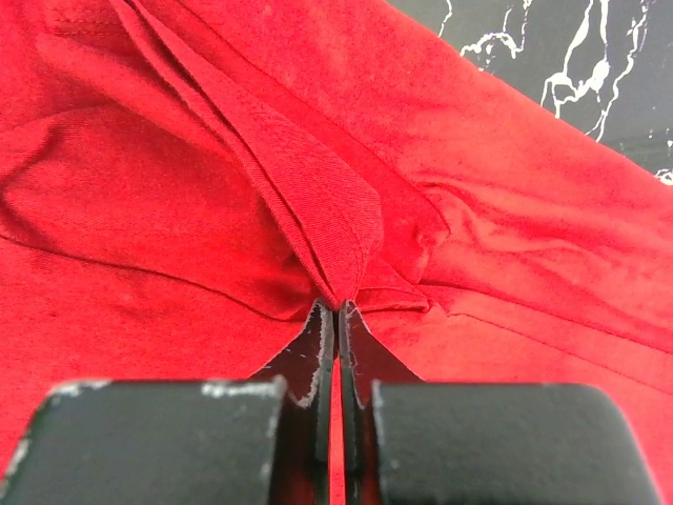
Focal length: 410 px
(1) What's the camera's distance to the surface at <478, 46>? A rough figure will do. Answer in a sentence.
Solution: From the lens, the surface at <478, 46> is about 9in away.
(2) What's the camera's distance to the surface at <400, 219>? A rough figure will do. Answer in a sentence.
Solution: From the lens, the surface at <400, 219> is about 8in away.
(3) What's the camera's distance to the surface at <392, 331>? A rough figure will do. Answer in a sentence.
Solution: From the lens, the surface at <392, 331> is about 8in away.
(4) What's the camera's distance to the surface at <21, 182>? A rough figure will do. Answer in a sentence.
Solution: From the lens, the surface at <21, 182> is about 5in away.
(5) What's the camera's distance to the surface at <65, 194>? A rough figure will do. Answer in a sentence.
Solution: From the lens, the surface at <65, 194> is about 6in away.
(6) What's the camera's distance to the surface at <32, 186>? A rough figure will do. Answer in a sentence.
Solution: From the lens, the surface at <32, 186> is about 5in away.
